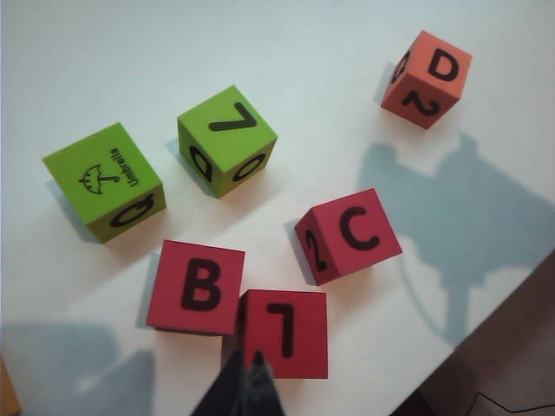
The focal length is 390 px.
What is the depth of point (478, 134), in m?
0.39
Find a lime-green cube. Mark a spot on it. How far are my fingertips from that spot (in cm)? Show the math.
Where the fingertips would meet: at (246, 366), depth: about 9.5 cm
Lime-green cube: at (107, 179), depth: about 24.3 cm
Forward = object depth - fingertip depth = 24.3 - 9.5 = 14.8 cm
Right of the fingertips: about -10.0 cm
Down from the fingertips: about -5.6 cm
Total distance = sqrt(forward^2 + right^2 + down^2) = sqrt(14.8^2 + (-10.0)^2 + (-5.6)^2) = 18.7 cm
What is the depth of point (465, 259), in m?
0.34
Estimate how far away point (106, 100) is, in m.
0.31
